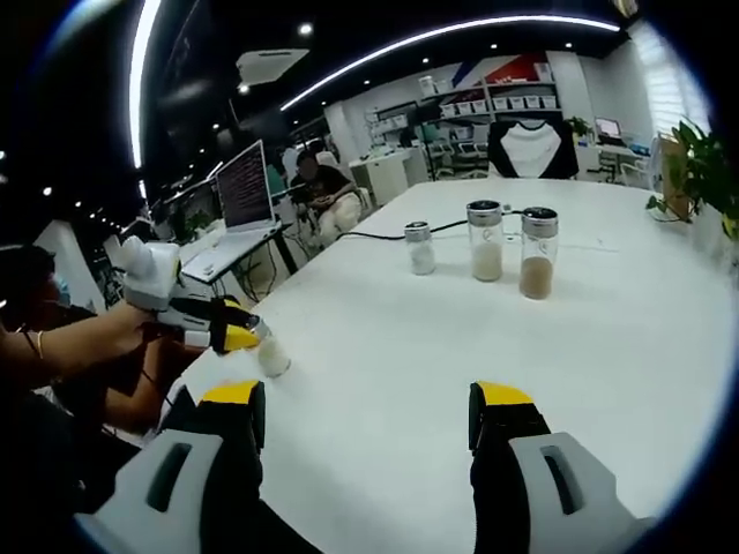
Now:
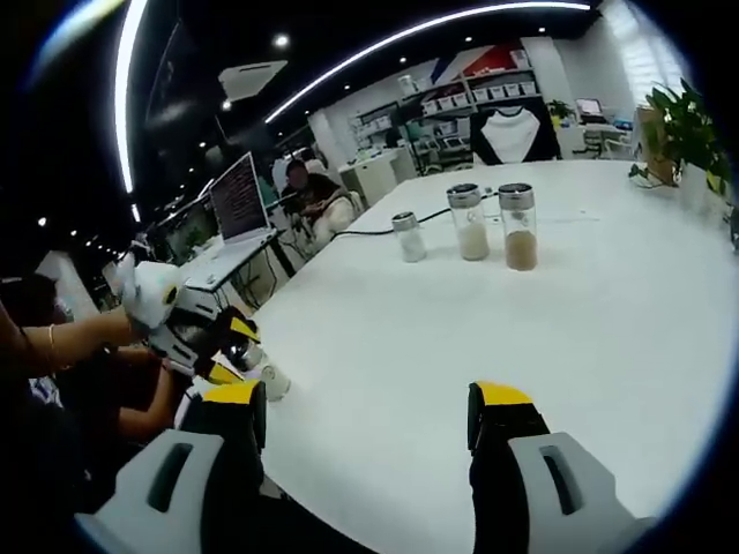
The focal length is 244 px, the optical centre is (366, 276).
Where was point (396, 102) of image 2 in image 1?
[415, 101]
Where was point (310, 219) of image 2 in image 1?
[316, 212]
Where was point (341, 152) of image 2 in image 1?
[354, 147]
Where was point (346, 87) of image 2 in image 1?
[366, 82]
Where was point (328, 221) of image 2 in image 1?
[334, 215]
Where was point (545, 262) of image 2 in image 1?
[559, 290]
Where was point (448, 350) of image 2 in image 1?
[452, 378]
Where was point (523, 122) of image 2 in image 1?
[544, 138]
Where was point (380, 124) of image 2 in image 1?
[396, 122]
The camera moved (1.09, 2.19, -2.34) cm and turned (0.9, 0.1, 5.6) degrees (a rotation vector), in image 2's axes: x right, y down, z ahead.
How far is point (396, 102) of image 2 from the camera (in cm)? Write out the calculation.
In image 1: (415, 101)
Lens distortion: too large to triangulate
Estimated depth ≈ 414.3 cm
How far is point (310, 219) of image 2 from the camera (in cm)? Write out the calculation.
In image 1: (316, 212)
Lens distortion: small
With the camera's turn undone = (316, 212) rotated by (-0.9, -0.1, -5.6) degrees = (310, 221)
Parallax in y = 221 - 219 = 2 px, too small to triangulate
Estimated depth ≈ 215.0 cm
